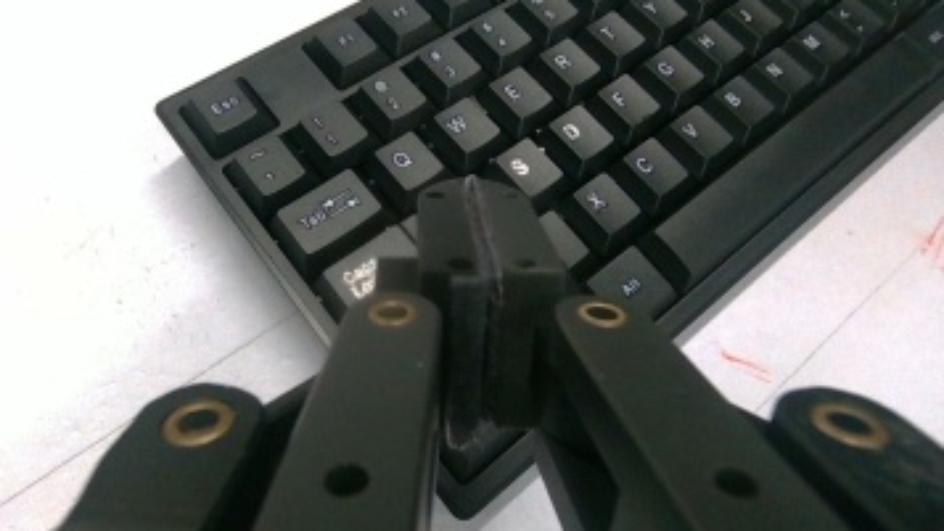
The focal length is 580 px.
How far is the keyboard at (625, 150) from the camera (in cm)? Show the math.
Real span ≈ 19.4 cm
Edge pixels: (186, 154), (884, 149)
Apparent span = √((884 − 186)² + (154 − 149)²) = 698 px
Distance = focal length × real span / apparent span = 580 × 19.4 / 698 = 16.1 cm
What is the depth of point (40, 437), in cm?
12.9
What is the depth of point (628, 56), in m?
0.163
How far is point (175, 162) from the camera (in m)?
0.161
